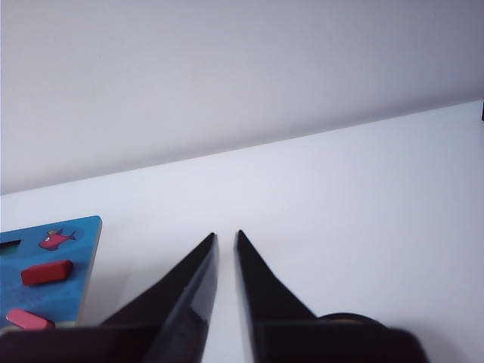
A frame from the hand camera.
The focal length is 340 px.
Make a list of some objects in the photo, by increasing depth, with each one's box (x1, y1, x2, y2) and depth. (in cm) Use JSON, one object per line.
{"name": "red block", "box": [6, 308, 54, 330], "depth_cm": 23.7}
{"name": "red block", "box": [21, 260, 73, 285], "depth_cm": 25.4}
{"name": "blue puzzle board", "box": [0, 216, 101, 331], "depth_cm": 28.2}

